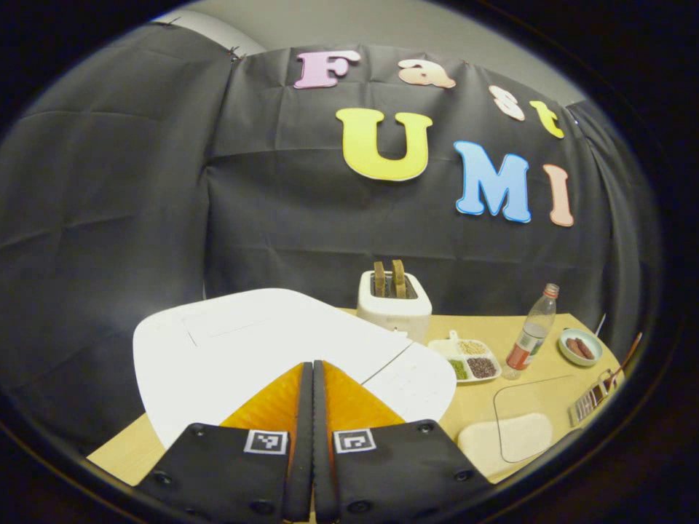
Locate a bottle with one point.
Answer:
(531, 331)

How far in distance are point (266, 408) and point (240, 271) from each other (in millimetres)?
814

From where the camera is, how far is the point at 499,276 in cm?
79.7

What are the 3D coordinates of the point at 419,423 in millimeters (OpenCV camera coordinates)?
(31, 72, 68)

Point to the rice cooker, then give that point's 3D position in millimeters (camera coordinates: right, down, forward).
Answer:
(254, 349), at (-97, 105, 212)

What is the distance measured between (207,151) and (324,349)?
3.123 ft

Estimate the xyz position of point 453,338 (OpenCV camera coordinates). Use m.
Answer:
(0.262, 0.207, 0.506)

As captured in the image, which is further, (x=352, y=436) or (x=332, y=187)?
(x=332, y=187)

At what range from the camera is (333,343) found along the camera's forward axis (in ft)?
0.72

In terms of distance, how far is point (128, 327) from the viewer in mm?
466

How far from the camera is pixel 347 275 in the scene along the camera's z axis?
808 mm

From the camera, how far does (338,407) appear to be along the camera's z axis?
92mm

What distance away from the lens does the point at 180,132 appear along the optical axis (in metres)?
0.56

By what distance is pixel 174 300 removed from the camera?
26.13 inches

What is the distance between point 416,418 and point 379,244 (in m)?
0.70

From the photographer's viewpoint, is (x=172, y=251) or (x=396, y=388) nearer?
(x=396, y=388)

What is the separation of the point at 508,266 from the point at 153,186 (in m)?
1.35

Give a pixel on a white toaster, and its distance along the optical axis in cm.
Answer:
(394, 302), 34.6 cm

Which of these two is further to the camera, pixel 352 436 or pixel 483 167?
pixel 483 167

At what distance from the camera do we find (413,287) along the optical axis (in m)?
0.43
